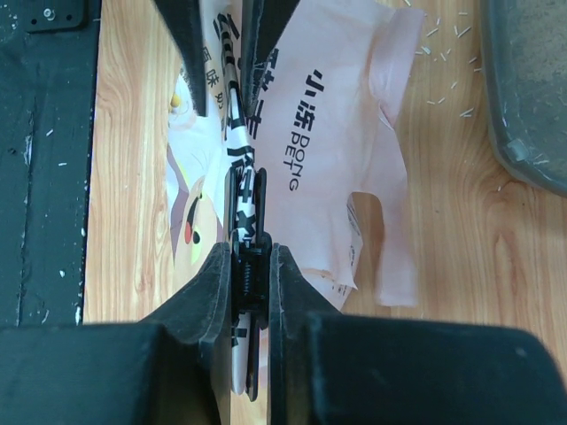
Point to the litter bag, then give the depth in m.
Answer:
(322, 133), 0.221 m

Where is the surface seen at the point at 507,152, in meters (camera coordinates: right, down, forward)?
(0.142, -0.038, 0.254)

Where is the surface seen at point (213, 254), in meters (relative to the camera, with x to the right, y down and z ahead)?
(-0.025, 0.015, 0.131)

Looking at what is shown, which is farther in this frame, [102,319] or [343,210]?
[102,319]

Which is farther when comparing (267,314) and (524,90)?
(524,90)

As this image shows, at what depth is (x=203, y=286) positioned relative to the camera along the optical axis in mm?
100

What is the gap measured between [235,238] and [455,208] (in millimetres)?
232

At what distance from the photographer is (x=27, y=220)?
34.9 centimetres

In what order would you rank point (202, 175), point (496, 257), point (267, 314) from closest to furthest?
point (267, 314) < point (202, 175) < point (496, 257)

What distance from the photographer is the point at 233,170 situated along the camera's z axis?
0.159m

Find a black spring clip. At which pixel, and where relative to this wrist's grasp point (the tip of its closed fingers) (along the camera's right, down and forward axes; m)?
(260, 206), offset (0.010, -0.020, 0.007)

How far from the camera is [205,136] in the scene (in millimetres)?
208

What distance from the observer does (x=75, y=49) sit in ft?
1.194

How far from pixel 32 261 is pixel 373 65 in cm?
34.4

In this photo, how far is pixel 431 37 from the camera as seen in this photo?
333 millimetres

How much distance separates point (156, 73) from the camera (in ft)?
1.165

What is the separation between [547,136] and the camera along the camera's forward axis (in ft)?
0.781

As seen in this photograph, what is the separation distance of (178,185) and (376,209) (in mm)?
166

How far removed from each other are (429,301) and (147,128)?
289 millimetres
